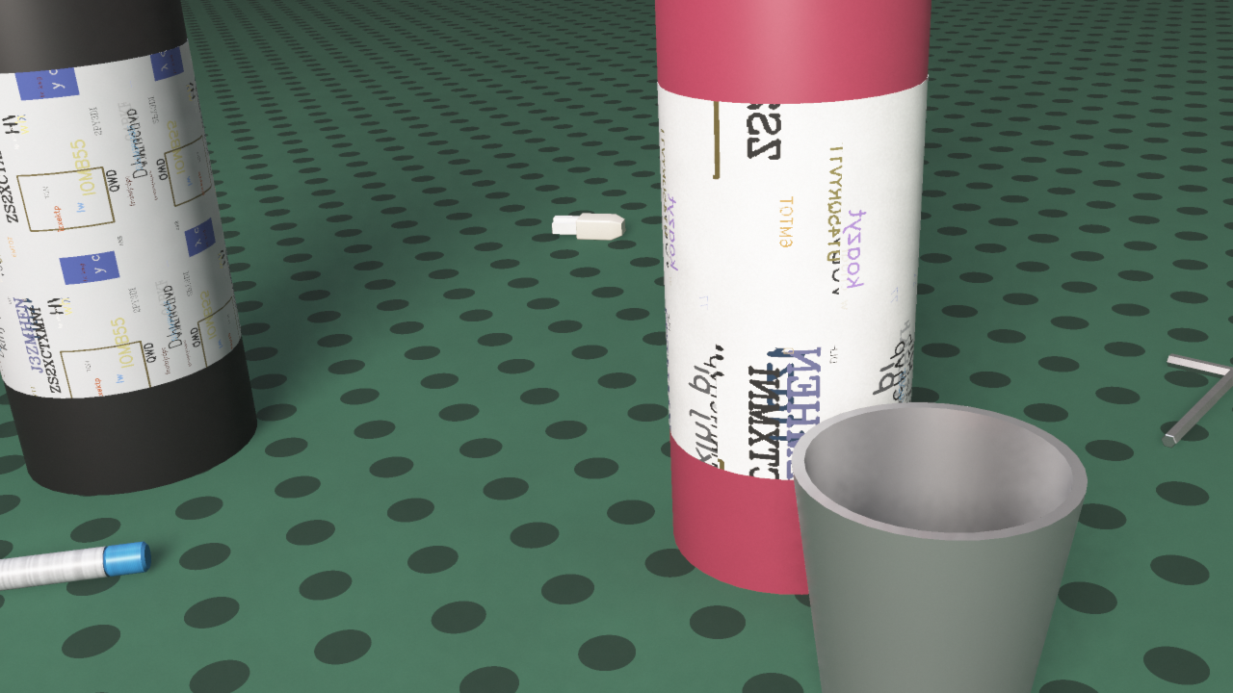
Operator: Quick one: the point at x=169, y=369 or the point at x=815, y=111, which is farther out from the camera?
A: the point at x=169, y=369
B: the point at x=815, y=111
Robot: A
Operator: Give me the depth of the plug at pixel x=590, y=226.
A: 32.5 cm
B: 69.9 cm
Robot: B
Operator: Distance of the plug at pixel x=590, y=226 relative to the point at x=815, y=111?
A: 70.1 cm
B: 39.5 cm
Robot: B
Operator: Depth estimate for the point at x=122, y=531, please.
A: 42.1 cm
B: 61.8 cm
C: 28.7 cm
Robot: A
